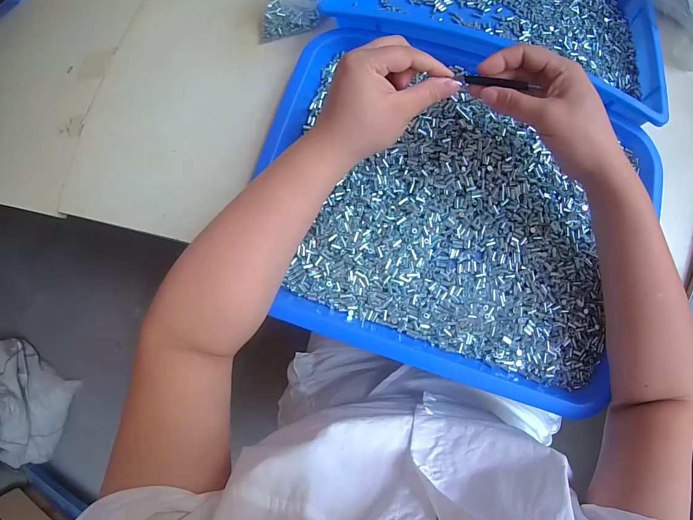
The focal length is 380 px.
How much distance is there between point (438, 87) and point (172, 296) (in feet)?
0.832

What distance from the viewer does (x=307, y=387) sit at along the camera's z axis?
496 millimetres

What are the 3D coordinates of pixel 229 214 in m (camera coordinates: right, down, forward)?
(-0.089, -0.037, 0.281)

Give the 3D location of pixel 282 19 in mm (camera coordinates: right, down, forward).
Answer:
(-68, -284, 372)

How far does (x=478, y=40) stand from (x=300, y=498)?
0.427m

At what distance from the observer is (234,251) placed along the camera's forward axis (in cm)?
27.3

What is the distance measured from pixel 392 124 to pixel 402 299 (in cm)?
15.2

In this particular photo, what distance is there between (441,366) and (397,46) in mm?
259

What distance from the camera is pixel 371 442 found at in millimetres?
247

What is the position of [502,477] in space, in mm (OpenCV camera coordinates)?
(108, 140, 206)

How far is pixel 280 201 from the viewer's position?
0.896ft

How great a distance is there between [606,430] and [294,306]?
31.4 centimetres

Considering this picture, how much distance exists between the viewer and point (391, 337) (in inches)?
12.79

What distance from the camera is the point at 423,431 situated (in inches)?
10.19

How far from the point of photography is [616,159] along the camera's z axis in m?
0.206

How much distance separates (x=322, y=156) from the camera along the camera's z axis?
266 millimetres

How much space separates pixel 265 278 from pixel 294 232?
0.042m

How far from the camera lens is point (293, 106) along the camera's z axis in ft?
1.112
